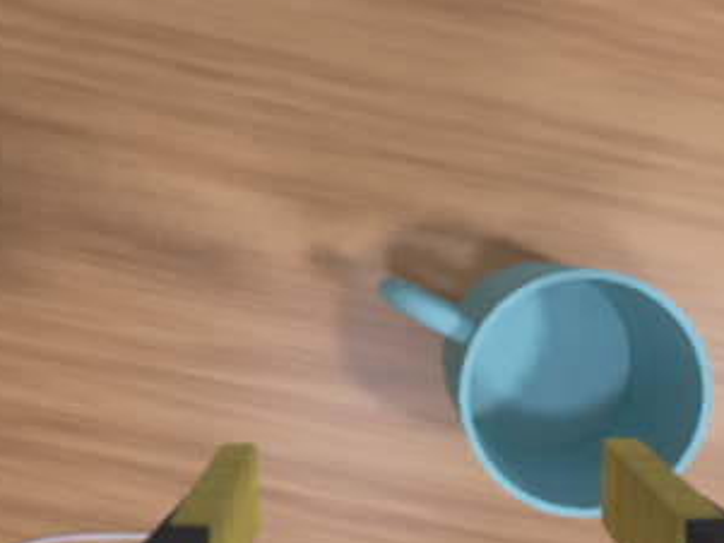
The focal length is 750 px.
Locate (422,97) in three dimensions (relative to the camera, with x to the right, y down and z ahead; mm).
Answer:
(27, -78, 340)

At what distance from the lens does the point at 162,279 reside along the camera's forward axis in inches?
13.67

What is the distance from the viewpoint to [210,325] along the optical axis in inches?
13.68

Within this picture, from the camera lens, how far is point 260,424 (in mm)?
349

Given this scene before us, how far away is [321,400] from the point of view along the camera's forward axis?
0.35 m

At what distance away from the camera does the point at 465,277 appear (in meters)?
0.34

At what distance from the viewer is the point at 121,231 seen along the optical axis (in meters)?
0.35

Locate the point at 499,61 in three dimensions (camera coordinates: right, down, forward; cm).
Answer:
(6.1, -9.4, 33.9)

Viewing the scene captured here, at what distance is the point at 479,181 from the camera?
1.119 ft

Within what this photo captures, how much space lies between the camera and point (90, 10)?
0.34 meters
